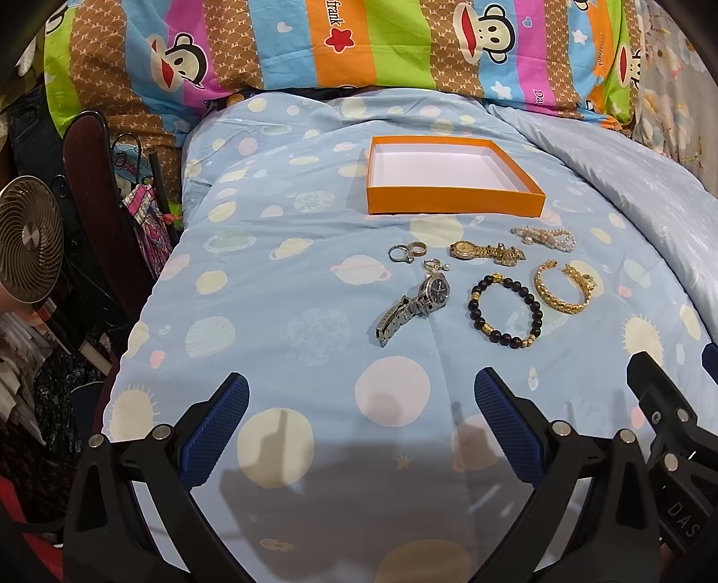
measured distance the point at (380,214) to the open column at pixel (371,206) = Not in the image.
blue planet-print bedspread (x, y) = (278,323)
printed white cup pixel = No printed white cup visible.
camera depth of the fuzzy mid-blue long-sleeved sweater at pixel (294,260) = No fuzzy mid-blue long-sleeved sweater in this image.
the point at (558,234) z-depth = 0.227 metres.
